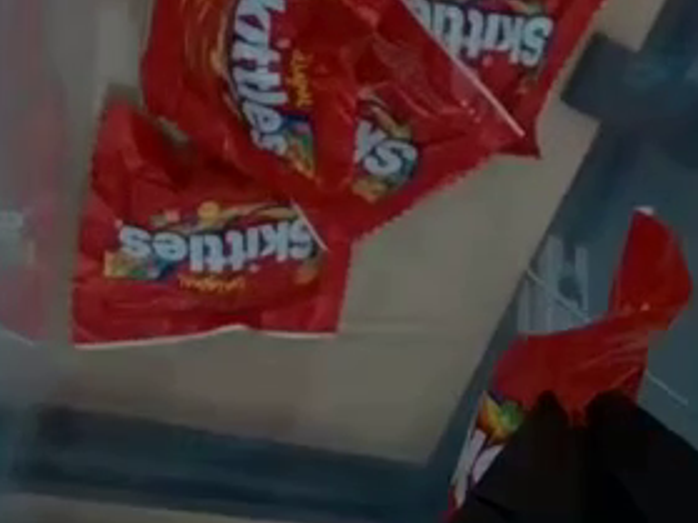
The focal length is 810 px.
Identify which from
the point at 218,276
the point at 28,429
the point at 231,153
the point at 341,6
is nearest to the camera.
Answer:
the point at 341,6

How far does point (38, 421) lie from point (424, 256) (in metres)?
0.134

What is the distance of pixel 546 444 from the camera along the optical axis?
0.083 metres

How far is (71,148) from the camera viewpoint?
9.48 inches

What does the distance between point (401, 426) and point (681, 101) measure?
6.23 inches

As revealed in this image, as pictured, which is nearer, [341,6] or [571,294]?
[341,6]

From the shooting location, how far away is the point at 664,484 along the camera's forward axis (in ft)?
0.234

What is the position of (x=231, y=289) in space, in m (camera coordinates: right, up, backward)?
(-0.034, -0.008, -0.251)

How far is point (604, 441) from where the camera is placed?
0.272 feet

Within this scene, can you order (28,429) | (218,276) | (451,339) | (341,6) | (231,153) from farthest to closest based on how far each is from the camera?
1. (451,339)
2. (28,429)
3. (218,276)
4. (231,153)
5. (341,6)

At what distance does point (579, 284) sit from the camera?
0.286 metres

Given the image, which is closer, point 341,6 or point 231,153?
point 341,6

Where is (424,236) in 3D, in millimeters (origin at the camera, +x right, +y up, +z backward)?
(26, 8, -277)

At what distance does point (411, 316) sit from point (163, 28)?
0.126 metres

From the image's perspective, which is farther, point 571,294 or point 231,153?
point 571,294

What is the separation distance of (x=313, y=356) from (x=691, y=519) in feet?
0.748

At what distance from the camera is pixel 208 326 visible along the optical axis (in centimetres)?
25.8

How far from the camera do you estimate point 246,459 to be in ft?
0.968

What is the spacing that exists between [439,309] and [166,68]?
0.124 metres

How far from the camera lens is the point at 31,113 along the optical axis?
0.770 feet

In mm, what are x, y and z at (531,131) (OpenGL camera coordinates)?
(55, 39, -239)

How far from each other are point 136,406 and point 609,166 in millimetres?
180

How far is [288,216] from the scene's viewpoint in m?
0.245
